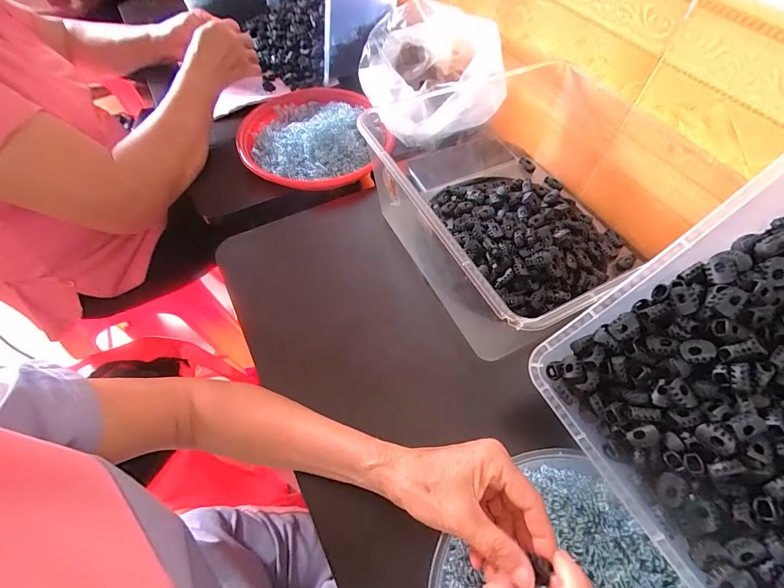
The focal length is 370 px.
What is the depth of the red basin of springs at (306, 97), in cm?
56.8
